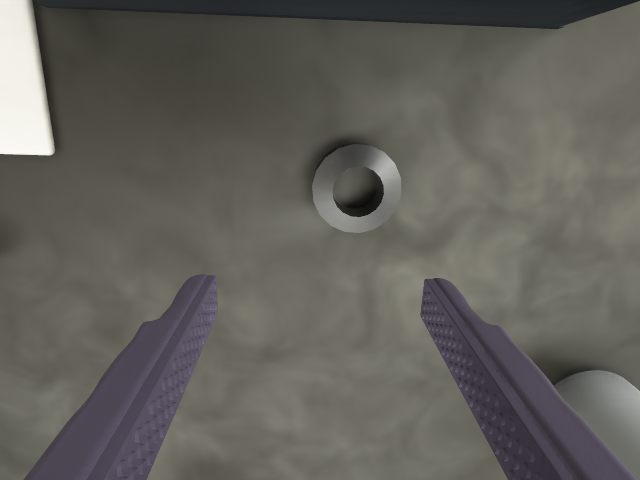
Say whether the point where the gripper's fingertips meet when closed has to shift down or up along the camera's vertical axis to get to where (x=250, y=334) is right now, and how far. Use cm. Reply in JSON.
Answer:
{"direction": "down", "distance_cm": 5.7}

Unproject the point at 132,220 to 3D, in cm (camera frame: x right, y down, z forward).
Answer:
(-14.2, -1.5, 31.8)

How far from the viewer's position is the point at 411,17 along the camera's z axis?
0.872 ft

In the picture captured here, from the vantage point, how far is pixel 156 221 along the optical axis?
0.32m

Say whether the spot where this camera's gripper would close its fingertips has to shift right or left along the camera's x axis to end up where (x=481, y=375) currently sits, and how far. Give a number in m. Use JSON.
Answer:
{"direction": "right", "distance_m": 0.042}

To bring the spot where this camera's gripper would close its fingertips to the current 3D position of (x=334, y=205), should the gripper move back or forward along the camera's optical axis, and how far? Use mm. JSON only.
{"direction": "forward", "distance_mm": 126}

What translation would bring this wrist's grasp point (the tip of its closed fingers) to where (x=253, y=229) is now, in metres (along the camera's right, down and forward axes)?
(-0.051, -0.030, 0.156)

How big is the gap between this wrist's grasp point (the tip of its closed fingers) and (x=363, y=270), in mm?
172

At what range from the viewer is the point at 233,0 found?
0.24 m

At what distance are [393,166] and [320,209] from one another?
0.194 ft

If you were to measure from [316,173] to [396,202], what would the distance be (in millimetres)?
61

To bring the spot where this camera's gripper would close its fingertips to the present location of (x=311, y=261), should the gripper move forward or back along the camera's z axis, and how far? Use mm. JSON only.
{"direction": "forward", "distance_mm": 165}

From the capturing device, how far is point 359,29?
0.928 ft

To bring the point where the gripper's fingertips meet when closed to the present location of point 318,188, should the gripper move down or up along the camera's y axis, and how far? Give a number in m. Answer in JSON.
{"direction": "up", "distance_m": 0.058}

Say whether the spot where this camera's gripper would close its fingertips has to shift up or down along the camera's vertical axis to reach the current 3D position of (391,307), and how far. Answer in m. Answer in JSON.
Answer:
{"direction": "down", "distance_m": 0.033}

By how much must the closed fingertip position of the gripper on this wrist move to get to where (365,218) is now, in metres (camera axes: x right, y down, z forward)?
(0.032, -0.037, 0.130)

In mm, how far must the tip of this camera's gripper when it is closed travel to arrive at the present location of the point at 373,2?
170

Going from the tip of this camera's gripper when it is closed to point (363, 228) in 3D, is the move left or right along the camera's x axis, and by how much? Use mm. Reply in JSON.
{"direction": "right", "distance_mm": 31}

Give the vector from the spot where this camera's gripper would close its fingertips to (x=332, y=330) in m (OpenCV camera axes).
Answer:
(0.010, 0.053, 0.184)

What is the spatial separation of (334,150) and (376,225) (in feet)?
0.20
